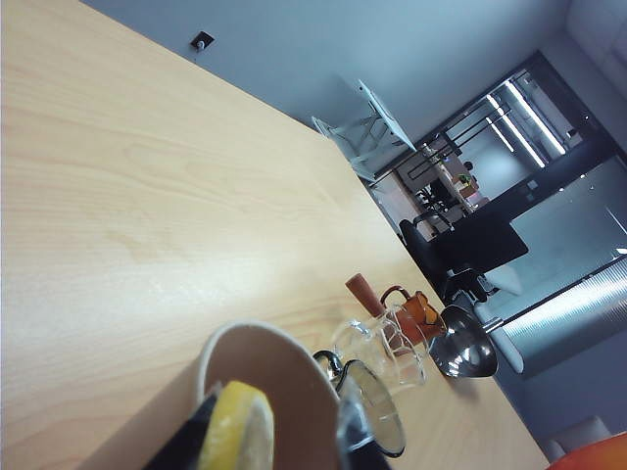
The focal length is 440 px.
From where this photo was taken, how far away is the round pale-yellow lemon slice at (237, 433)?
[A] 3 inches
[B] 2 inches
A
